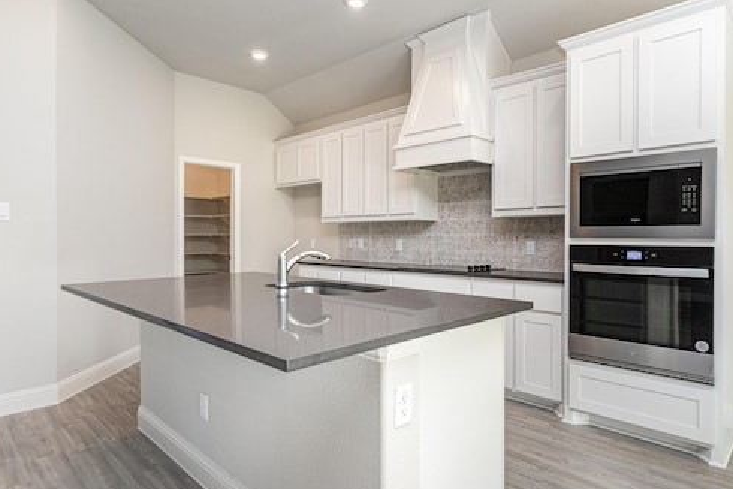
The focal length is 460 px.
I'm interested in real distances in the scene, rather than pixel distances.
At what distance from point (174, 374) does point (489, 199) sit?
9.35 ft

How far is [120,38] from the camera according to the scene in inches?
165

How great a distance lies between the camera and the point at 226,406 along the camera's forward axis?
212 cm

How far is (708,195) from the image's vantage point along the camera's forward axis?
7.61 ft

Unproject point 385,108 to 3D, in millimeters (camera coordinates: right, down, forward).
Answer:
(215, -1499, 5113)

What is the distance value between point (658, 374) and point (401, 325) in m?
1.93

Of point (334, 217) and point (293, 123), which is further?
point (293, 123)

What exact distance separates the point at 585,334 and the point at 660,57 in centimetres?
164

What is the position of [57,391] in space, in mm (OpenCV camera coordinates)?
(-2174, 1036, 3415)

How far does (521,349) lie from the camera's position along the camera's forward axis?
10.5 feet

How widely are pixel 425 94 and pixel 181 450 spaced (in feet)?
10.1

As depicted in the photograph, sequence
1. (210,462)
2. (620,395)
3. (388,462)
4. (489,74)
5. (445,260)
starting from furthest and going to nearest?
(445,260)
(489,74)
(620,395)
(210,462)
(388,462)

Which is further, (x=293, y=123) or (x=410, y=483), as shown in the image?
(x=293, y=123)

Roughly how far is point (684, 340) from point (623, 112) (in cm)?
131

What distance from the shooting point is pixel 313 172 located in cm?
552

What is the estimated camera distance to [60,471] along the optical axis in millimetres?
2418

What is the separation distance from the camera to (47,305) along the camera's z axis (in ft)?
11.2

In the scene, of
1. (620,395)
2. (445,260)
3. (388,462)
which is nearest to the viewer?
(388,462)

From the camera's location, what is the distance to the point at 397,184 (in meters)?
4.54

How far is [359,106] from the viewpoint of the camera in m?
5.44

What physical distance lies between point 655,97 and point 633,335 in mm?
1342

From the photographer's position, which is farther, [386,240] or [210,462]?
[386,240]

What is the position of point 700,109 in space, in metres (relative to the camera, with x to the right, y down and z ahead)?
(1.75, -0.71, 2.34)
